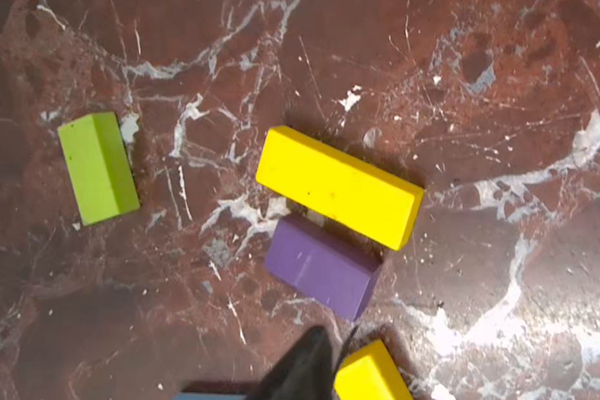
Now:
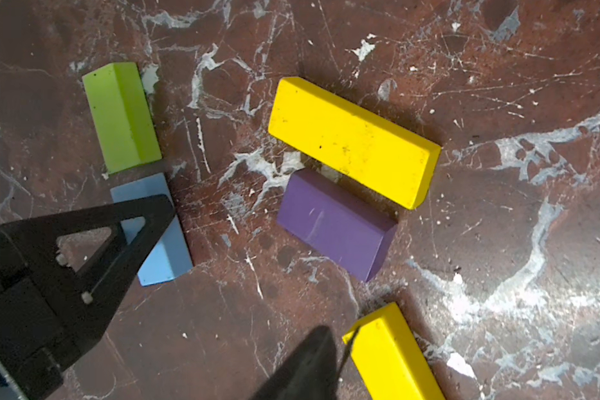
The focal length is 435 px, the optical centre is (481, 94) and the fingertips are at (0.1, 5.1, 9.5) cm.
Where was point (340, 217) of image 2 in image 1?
[327, 260]
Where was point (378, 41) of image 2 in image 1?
[363, 92]
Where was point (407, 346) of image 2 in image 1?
[393, 381]
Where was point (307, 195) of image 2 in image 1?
[293, 240]
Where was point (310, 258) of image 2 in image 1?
[295, 301]
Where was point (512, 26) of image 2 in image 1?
[488, 79]
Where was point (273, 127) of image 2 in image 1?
[260, 175]
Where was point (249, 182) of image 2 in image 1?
[232, 228]
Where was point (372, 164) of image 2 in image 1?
[358, 208]
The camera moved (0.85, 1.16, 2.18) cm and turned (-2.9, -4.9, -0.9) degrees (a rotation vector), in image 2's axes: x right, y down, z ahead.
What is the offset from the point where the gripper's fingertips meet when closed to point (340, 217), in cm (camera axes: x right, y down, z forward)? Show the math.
Match in image 1: (327, 260)
Lens distortion: small
Corrected for the turn = (327, 260) rotated by (2.9, 4.9, 0.9) degrees = (368, 229)
Parallax in x = 368 − 340 = 28 px
Pixels from centre = 368 − 481 = -113 px
Depth = (focal length × move right − pixels from centre × move ahead) / parallax = (435 × 0.85 − (-113) × 2.18) / 28 = (369.75 − (-246.34)) / 28 = 616.09 / 28 = 22.0 cm
Right of the camera ≈ -7.1 cm
Down from the camera ≈ 5.8 cm
From the fingertips = (right, down, depth) − fingertips = (-7.1, 5.8, 22.0) − (0.1, 5.1, 9.5) = (-7.2, 0.7, 12.5) cm
Between the fingers? no
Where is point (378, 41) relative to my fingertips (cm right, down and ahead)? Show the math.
Match in image 1: (363, 92)
Lens distortion: small, but non-square pixels can throw off triangulation
Depth by eye ≈ 22.4 cm
Right of the camera = (x − centre x) × depth / focal length = (378 − 481) × 22.4 / 435 = -5.3 cm
Down from the camera = (y − centre y) × depth / focal length = (41 − 94) × 22.4 / 435 = -2.7 cm
From the fingertips = (right, down, depth) − fingertips = (-5.3, -2.7, 22.4) − (0.1, 5.1, 9.5) = (-5.4, -7.8, 12.9) cm
Between the fingers? no
